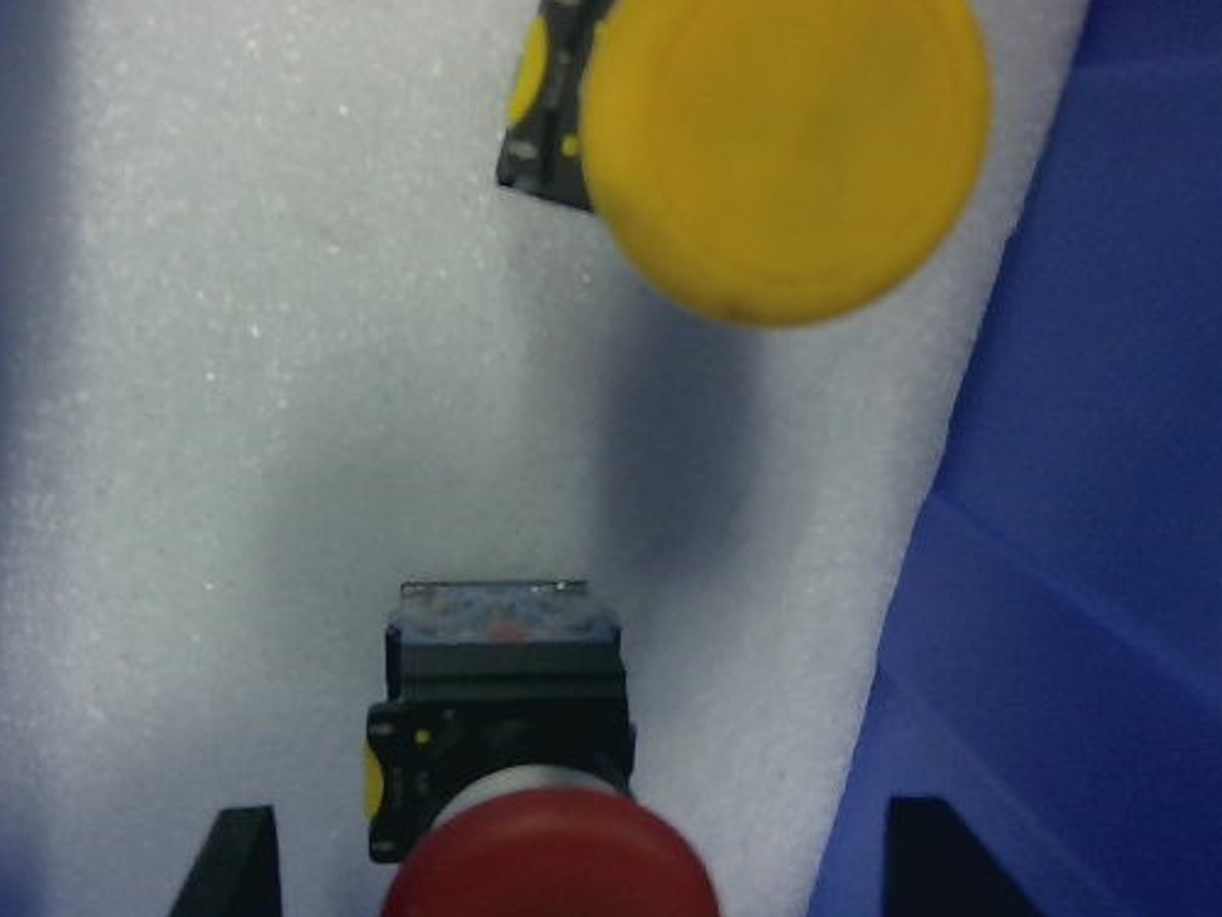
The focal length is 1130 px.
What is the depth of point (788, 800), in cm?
20.4
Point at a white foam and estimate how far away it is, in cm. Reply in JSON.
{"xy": [267, 368], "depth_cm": 18.1}
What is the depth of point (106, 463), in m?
0.183
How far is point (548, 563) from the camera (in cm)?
19.1
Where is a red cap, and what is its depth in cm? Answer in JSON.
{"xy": [556, 905], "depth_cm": 12.0}
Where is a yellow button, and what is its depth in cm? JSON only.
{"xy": [783, 111], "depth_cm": 10.0}
